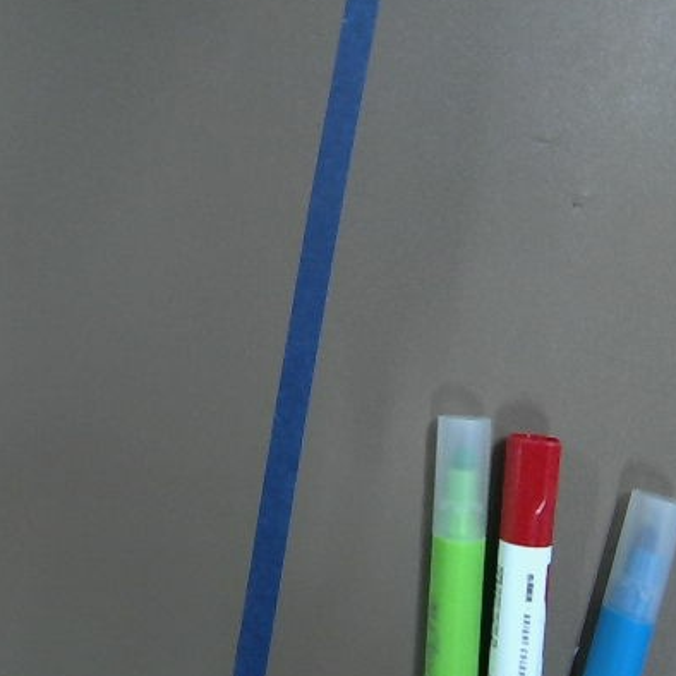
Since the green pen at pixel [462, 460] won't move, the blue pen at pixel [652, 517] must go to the left in the image to meet it.
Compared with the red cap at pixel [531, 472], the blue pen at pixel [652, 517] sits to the right in the photo.
